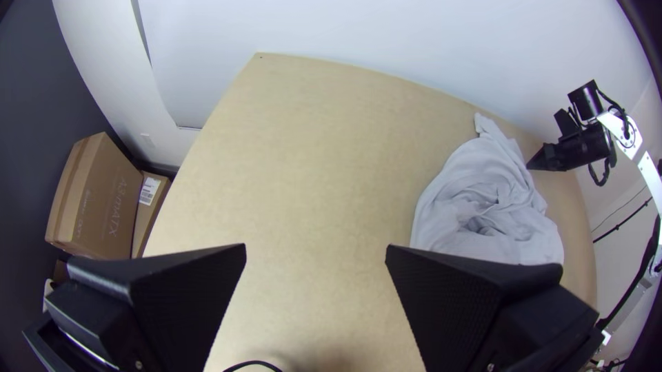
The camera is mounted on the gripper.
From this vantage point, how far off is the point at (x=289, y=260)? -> 0.305 meters
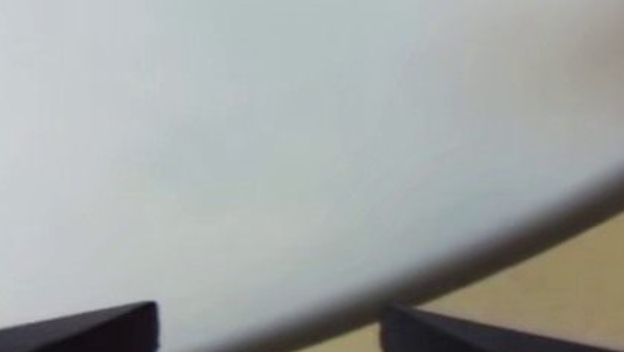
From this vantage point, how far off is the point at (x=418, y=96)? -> 0.229 meters
